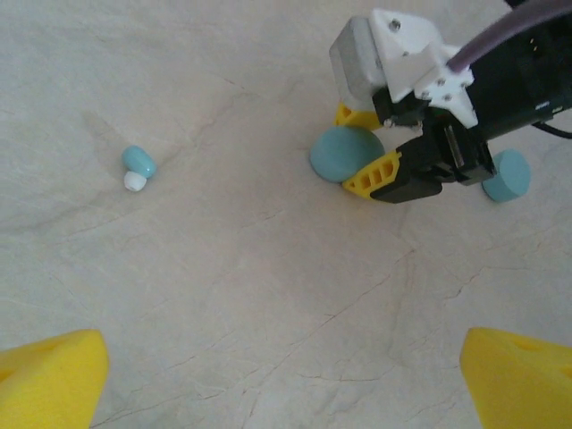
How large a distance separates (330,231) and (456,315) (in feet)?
0.42

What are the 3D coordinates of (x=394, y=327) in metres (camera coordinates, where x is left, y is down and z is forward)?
(-0.082, 0.081, 0.253)

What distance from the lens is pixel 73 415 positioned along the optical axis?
79 millimetres

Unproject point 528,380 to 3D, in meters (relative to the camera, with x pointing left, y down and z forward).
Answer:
(-0.046, 0.031, 0.065)

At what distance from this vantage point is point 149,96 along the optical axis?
24.1 cm

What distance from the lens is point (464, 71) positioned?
0.17 m

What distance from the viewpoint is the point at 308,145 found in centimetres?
28.4

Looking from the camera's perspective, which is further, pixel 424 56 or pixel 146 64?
pixel 146 64

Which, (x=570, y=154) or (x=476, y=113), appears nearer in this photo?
(x=476, y=113)

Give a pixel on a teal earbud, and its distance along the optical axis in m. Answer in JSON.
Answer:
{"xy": [137, 164], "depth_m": 0.206}

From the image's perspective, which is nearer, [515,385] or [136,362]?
[515,385]

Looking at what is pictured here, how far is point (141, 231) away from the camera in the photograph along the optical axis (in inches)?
8.14

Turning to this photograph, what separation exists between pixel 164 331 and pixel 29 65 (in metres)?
0.18

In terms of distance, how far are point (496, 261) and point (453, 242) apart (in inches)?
2.11

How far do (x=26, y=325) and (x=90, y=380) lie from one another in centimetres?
11.3

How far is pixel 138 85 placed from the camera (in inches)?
9.49

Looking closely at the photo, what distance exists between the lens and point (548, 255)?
362 mm

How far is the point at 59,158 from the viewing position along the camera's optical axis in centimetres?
20.3
